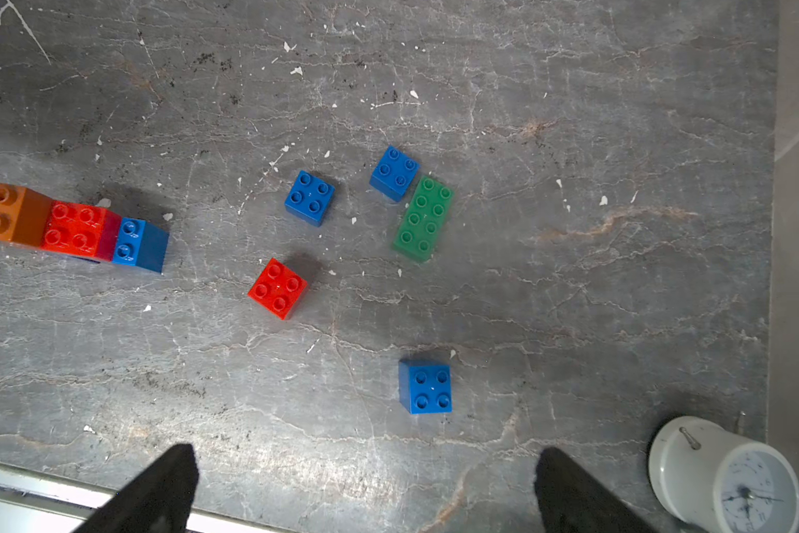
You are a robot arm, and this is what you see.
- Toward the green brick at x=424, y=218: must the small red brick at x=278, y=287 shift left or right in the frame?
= right
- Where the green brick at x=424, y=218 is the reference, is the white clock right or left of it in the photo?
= right
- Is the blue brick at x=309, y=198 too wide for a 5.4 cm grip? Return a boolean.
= false
